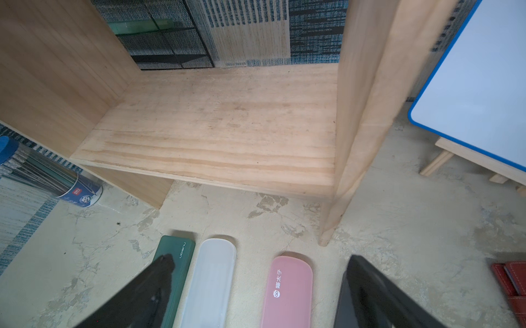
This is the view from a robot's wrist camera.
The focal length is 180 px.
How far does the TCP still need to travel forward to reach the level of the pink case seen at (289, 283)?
5.4in

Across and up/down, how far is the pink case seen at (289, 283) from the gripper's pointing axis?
2.0in to the right, then 9.1in down

